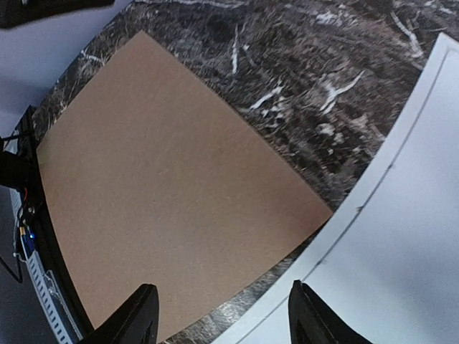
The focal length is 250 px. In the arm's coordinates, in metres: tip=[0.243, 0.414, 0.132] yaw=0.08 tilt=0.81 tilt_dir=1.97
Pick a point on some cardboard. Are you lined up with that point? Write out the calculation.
Cardboard: at (169, 196)
Going straight down, the gripper lands at: (266, 271)
Error right in the image: about -0.097 m
Error up in the image: about 0.074 m
Image right, in the arm's axes = (cos(yaw), sin(yaw)) = (cos(0.08), sin(0.08)) = (0.997, 0.080)
Image up, in the arm's axes = (-sin(yaw), cos(yaw)) = (-0.080, 0.997)
Move = error right * image right + error up * image up = -0.097 * (0.997, 0.080) + 0.074 * (-0.080, 0.997) = (-0.103, 0.066) m
New position = tip + move = (0.243, 0.414) + (-0.103, 0.066) = (0.140, 0.480) m
Distance to move = sqrt((-0.103)^2 + 0.066^2) = 0.122 m
Lined up (within 0.02 m)? 0.122 >= 0.02, so no
